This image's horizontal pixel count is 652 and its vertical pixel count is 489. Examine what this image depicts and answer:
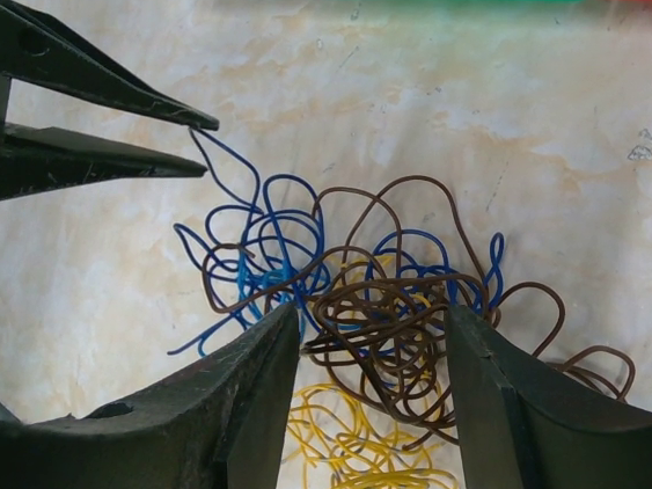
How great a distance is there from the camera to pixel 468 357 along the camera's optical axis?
0.111 meters

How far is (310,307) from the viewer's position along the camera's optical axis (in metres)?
0.235

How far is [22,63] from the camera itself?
0.530ft

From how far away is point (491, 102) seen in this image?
0.675ft

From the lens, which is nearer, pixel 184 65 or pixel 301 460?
pixel 301 460

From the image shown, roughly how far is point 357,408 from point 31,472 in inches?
7.63

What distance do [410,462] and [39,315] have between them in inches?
11.95

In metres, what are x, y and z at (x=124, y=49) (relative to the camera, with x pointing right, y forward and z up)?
(-0.140, 0.369, 0.137)

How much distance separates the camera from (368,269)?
225mm

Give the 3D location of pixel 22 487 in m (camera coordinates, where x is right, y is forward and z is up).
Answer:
(-0.024, 0.043, -0.019)

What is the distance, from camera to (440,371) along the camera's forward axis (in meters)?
0.203

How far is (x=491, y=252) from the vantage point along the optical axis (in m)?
0.196

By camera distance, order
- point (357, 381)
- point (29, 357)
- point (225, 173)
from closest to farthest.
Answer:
point (357, 381) < point (225, 173) < point (29, 357)

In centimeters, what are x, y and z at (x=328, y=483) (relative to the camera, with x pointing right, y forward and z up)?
(0.1, 23.0, -10.9)

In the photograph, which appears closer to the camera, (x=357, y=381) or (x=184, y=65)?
(x=357, y=381)

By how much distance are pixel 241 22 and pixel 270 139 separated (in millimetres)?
81

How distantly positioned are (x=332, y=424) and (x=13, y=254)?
320 millimetres

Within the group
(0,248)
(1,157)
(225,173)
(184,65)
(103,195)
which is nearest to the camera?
(1,157)

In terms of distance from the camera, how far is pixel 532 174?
192mm

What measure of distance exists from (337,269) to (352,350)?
1.80 inches

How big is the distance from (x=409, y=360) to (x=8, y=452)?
0.174m

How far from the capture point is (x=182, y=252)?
0.307 metres

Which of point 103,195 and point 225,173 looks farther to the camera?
point 103,195
